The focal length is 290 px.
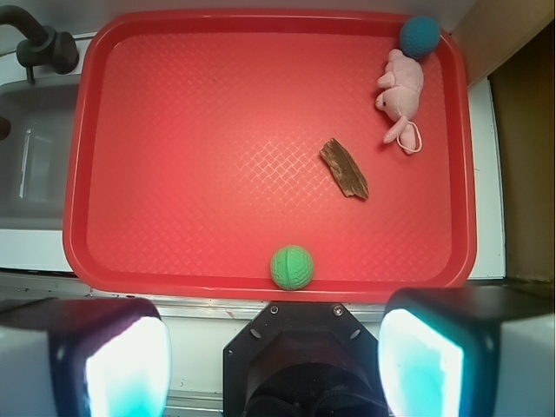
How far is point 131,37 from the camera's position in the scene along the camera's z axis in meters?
0.315

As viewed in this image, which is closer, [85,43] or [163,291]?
[163,291]

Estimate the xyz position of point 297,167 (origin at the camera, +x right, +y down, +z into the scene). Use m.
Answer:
(0.034, -0.047, 0.294)

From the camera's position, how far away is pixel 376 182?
0.291 metres

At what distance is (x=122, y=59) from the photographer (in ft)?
1.024

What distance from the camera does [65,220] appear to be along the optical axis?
284mm

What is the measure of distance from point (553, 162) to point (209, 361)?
1.206ft

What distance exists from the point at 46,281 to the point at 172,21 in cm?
31.8

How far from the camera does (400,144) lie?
28.1cm

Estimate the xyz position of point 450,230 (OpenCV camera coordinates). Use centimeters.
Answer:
(19.0, 1.8, 28.4)

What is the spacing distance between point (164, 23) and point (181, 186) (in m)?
0.188

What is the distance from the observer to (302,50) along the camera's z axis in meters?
0.307

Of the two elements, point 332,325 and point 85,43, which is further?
point 85,43

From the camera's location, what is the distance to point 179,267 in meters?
0.287

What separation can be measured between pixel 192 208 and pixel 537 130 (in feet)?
1.118

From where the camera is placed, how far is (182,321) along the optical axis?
284 millimetres

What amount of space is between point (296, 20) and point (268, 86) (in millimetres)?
80

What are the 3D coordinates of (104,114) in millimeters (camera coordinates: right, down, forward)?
(-175, -108, 306)

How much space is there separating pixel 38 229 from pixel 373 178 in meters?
0.367

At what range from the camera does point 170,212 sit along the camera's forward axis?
0.293m
